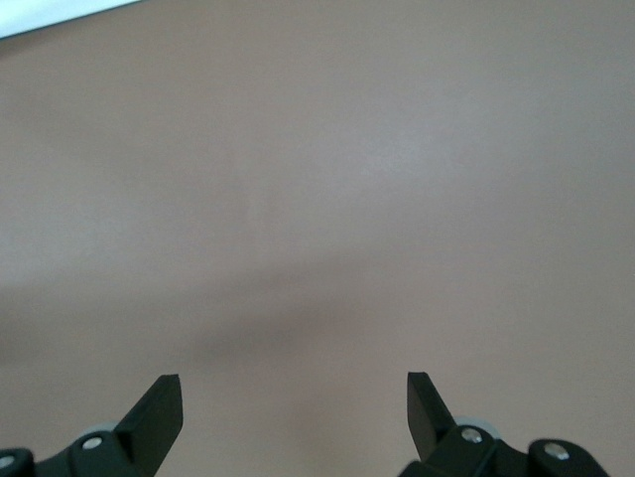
closest between the spot at (173, 214) and the spot at (432, 406): The spot at (432, 406)
range the spot at (512, 21) to the spot at (503, 168): 0.227 metres
est. distance the spot at (409, 128) to the spot at (173, 214): 0.399 metres
viewer distance to the spot at (503, 168): 0.589 metres
depth of the spot at (463, 242): 0.603 metres
depth reading for the spot at (512, 21): 0.586 metres
spatial distance the spot at (432, 406) to the spot at (463, 242): 0.520 metres
the spot at (409, 128) camera range: 0.592 metres
